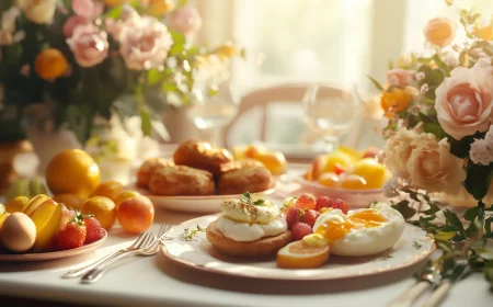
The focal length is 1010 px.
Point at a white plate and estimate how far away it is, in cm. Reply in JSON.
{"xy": [268, 270], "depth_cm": 95.9}
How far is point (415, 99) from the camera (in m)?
1.237
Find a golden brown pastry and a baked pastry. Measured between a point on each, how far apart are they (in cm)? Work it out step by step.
Golden brown pastry: at (248, 246), depth ≈ 100.1 cm
Baked pastry: at (249, 228), depth ≈ 100.8 cm
Gap across the image ≈ 1.7 cm
Depth gap = 100.8 - 100.1 = 0.7 cm
Straight-line distance = √(gap across the image² + depth gap²) = √(1.7² + 0.7²) = 1.8 cm
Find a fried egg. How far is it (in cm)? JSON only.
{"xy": [360, 230], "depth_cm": 101.0}
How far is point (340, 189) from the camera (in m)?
1.351
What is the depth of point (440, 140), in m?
1.177
